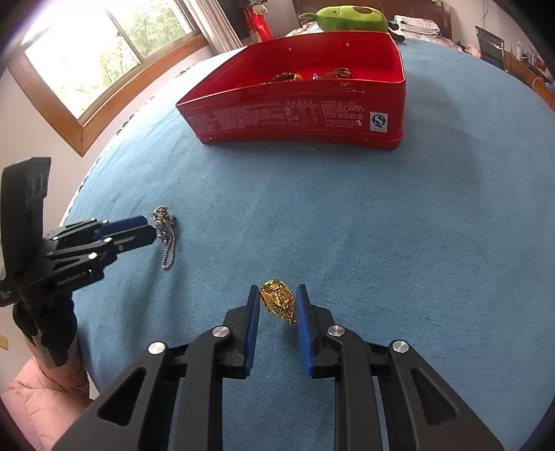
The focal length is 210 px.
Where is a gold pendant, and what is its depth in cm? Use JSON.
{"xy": [278, 298], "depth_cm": 12.1}
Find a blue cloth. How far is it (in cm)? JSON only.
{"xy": [426, 243], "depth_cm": 12.2}
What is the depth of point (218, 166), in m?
0.22
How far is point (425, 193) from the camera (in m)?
0.14
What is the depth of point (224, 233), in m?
0.18
